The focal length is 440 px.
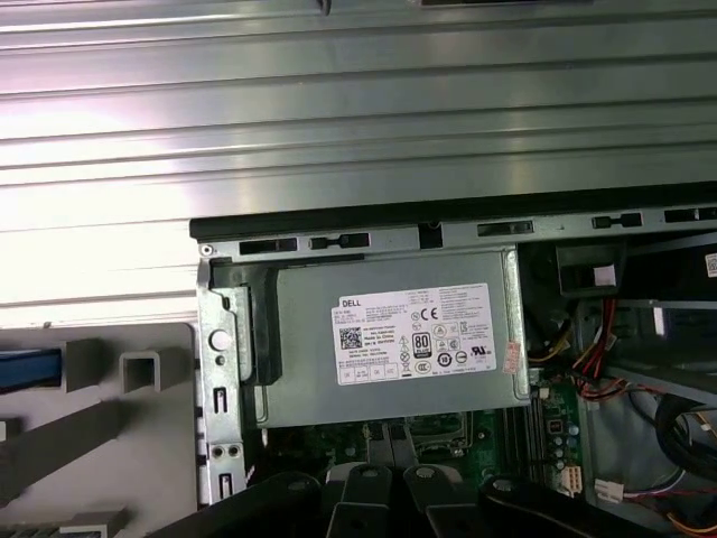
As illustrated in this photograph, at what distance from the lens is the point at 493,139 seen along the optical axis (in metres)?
0.382

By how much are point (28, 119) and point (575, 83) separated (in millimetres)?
475

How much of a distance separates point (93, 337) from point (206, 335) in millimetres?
217

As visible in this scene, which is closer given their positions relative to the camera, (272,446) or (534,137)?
(272,446)

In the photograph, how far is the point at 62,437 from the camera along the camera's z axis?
288 mm

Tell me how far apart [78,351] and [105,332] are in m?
0.030

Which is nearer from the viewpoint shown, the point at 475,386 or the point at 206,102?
the point at 475,386

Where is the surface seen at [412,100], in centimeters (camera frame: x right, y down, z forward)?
(4.7, -15.1, 38.2)

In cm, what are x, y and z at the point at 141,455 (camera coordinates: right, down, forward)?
(-17.7, 14.8, 35.9)

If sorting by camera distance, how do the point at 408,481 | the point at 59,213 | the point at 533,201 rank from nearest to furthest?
the point at 408,481, the point at 533,201, the point at 59,213

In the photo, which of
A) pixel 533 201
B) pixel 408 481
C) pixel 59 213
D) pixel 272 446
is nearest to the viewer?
pixel 408 481

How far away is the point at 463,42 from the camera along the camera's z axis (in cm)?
38.5

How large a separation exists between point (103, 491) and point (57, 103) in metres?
0.329

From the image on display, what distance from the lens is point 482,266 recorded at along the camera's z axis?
0.216 m

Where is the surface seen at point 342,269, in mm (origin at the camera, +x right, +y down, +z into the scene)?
(-8, -3, 215)

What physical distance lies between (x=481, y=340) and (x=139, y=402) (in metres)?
0.289

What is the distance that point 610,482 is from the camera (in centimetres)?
34.9

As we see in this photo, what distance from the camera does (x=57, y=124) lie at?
376 mm

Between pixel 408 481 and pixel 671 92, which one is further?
pixel 671 92

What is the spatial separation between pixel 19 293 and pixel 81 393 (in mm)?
102

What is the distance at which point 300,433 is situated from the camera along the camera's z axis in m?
0.346

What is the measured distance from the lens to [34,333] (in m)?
0.365

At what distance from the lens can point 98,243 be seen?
1.220ft
